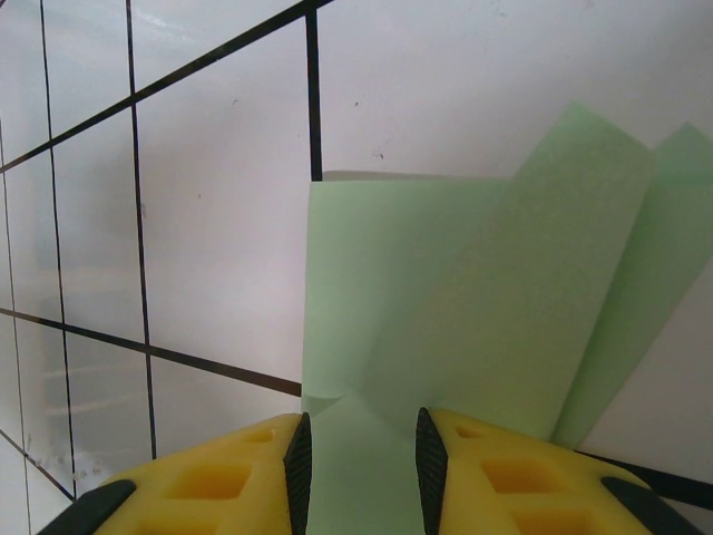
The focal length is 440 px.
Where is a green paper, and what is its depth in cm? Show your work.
Position in the image: (670, 247)
Endpoints: (613, 396), (706, 140)
Size in pixels = √((706 - 613)² + (396 - 140)²) = 272 px
Actual size ≈ 4.1 cm
Distance = focal length × actual size / size in pixels = 440 × 4.1 / 272 = 6.6 cm
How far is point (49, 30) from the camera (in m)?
0.227
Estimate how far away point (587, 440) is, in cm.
7.5
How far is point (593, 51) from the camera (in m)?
0.071
